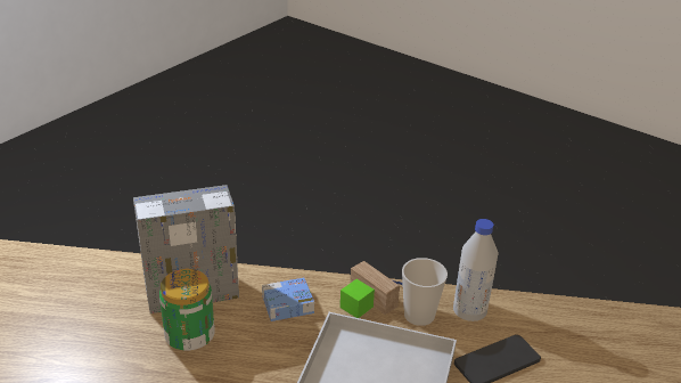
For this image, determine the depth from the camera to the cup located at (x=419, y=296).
roughly 1.4 meters

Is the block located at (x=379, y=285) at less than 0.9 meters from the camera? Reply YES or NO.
NO

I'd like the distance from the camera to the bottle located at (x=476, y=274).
roughly 1.4 meters

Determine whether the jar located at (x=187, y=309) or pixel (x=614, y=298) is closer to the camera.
the jar located at (x=187, y=309)

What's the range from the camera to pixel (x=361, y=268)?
roughly 1.5 meters

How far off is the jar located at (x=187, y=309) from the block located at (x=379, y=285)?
roughly 0.3 meters

